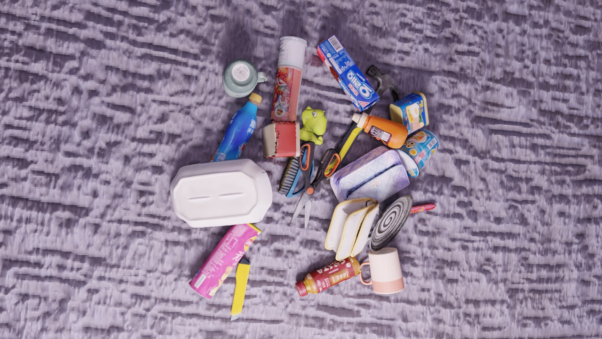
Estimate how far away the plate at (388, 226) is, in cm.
114.1
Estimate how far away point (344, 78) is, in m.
1.097
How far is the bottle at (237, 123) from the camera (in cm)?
108.8
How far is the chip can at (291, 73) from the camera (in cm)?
110.8
